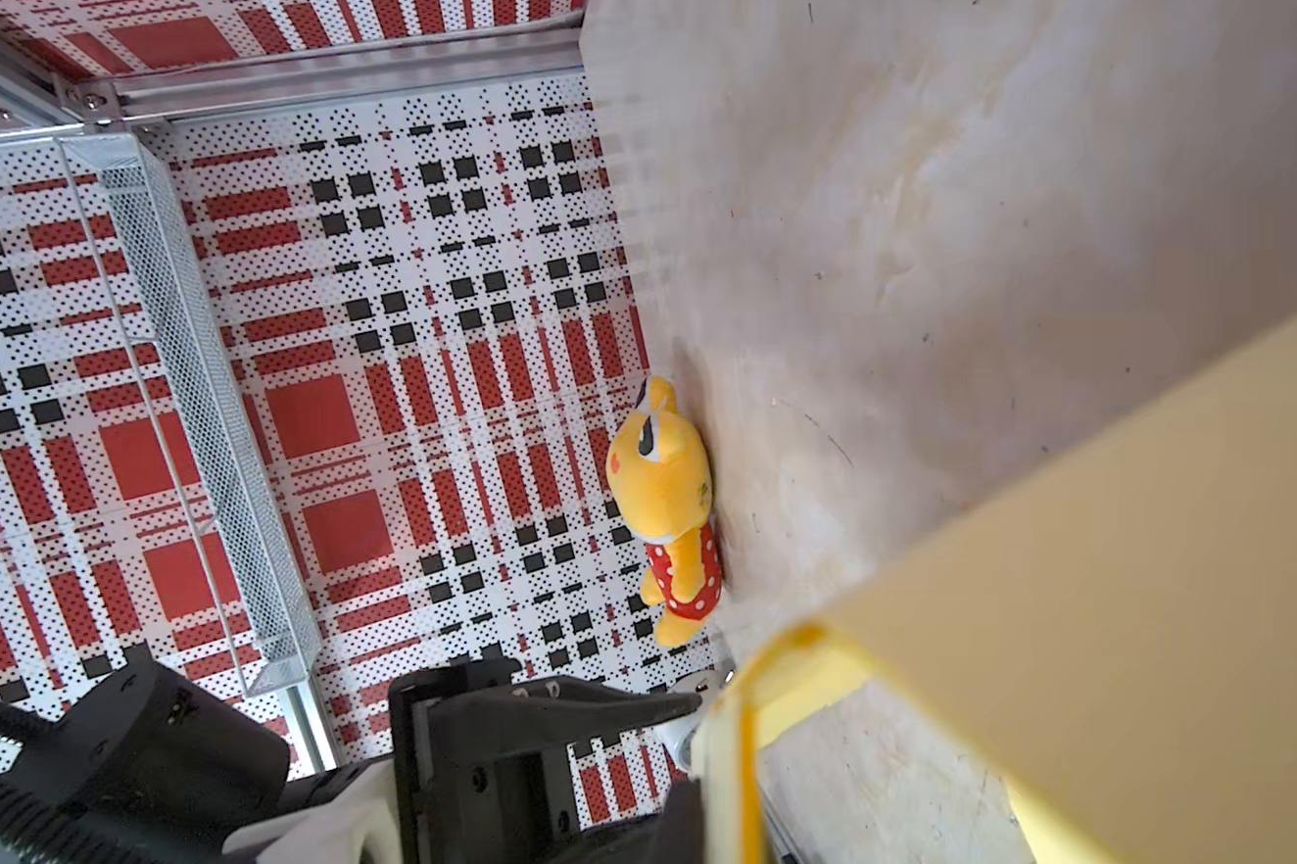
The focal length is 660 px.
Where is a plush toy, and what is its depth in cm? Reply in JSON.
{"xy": [656, 457], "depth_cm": 49.5}
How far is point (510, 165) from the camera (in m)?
0.69
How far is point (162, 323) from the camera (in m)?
0.59
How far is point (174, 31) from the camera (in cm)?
53.3
